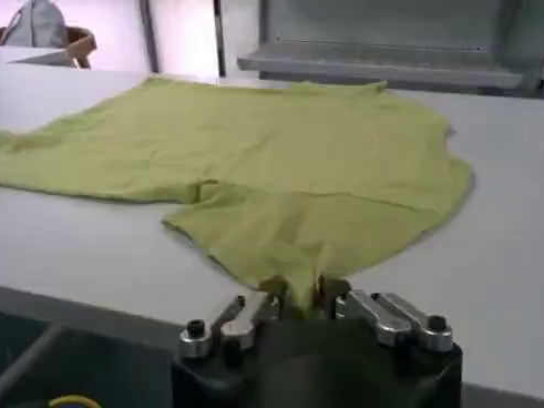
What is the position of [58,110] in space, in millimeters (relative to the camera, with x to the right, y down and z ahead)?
(-320, -140, 572)

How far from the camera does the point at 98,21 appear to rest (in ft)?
6.602

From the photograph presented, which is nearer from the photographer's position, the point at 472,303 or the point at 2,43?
the point at 472,303

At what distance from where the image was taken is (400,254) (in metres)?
0.260

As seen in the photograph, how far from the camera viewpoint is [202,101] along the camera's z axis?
1.952 ft

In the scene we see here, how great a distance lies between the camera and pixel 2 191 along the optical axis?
35.2 centimetres

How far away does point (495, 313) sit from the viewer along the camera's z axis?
21.0 centimetres

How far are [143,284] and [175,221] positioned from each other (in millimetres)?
66

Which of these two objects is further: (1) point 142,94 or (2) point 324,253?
(1) point 142,94

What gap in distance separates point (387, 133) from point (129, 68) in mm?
1993

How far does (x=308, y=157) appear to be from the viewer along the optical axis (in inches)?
15.80

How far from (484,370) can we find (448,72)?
44.52 inches

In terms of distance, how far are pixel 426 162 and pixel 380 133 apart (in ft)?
0.308

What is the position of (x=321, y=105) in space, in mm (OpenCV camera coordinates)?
(79, -154, 575)

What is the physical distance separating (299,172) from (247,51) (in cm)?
110.6

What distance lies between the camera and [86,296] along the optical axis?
23.1 cm

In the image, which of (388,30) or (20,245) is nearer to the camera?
(20,245)

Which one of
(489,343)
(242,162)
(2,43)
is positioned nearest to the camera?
(489,343)

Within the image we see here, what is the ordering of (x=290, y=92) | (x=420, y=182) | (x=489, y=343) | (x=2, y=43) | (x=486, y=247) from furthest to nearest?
(x=2, y=43), (x=290, y=92), (x=420, y=182), (x=486, y=247), (x=489, y=343)

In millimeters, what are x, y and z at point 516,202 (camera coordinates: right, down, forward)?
(224, -2, 319)

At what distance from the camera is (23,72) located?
814mm

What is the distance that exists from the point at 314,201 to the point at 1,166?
1.062 ft

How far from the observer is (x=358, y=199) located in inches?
12.58
